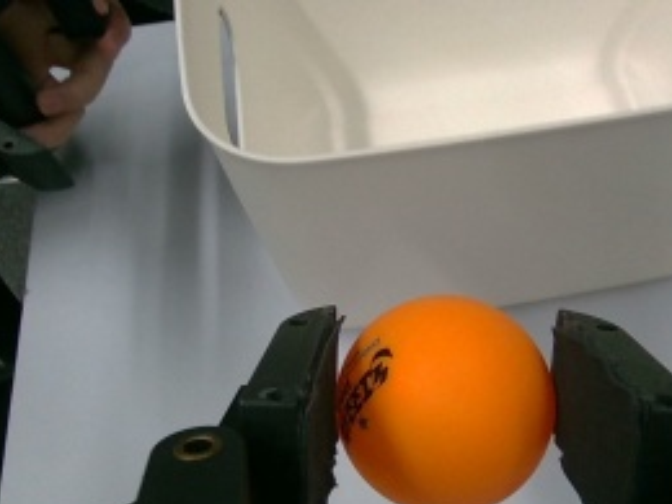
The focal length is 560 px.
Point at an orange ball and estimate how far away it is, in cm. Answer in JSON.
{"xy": [445, 386], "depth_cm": 7.8}
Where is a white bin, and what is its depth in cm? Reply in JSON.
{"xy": [528, 148], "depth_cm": 17.0}
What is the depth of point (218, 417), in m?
0.282
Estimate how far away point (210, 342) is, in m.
0.300
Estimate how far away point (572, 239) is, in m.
0.235
